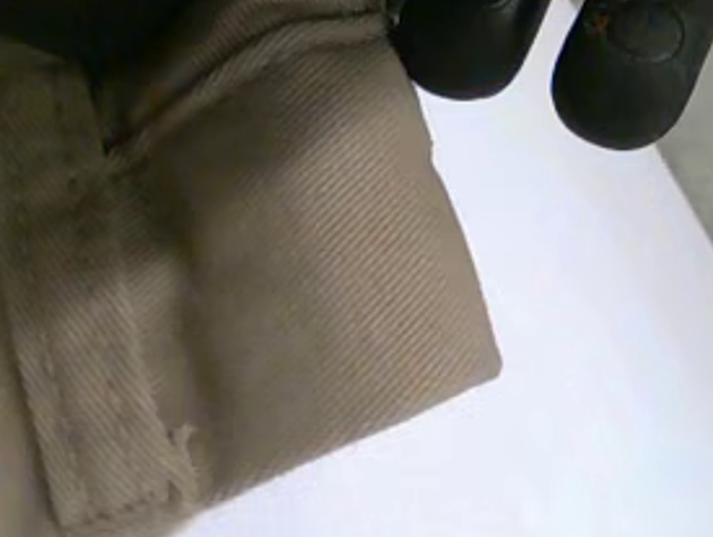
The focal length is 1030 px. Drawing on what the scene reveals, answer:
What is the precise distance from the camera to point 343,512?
22.5 centimetres

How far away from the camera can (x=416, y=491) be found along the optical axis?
0.822 ft

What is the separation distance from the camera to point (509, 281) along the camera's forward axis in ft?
1.134

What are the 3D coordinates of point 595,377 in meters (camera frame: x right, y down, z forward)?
(0.083, 0.037, 0.372)

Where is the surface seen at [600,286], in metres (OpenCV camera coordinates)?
(0.097, 0.006, 0.418)

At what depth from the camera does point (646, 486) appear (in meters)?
0.366

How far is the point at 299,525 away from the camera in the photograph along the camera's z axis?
0.696ft

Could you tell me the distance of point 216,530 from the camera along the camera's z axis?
7.59 inches

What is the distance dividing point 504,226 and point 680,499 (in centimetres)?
11.9

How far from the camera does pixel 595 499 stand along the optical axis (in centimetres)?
32.8

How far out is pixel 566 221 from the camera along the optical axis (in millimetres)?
419

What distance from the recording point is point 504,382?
0.311m

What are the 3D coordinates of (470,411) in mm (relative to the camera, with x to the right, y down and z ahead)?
(31, 38, 288)
